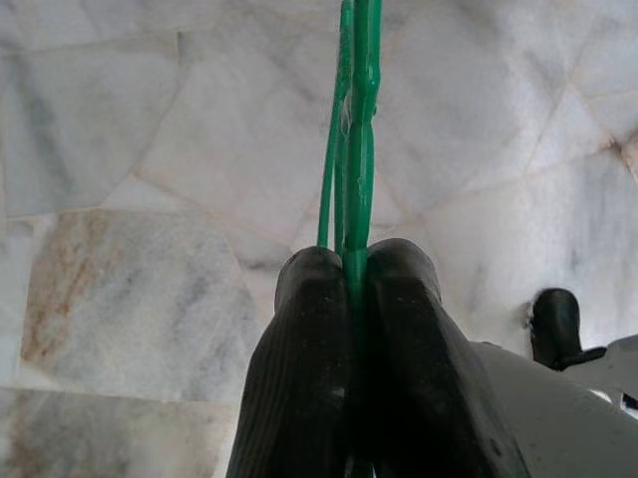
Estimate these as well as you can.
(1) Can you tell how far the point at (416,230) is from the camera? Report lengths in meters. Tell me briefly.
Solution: Roughly 0.668 m.
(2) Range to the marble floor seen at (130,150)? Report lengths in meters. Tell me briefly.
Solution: I'd say 0.720 m.
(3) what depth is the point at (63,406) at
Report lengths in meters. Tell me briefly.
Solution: Around 0.687 m.
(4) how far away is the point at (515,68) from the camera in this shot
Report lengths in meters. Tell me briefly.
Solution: The depth is 0.693 m.
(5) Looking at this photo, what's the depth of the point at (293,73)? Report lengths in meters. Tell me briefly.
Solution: That's 0.708 m.
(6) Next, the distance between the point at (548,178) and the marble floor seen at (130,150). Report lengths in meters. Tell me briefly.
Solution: Approximately 0.727 m.
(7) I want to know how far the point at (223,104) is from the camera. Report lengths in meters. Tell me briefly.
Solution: About 0.711 m.
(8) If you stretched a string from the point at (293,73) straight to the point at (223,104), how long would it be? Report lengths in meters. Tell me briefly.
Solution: ~0.135 m
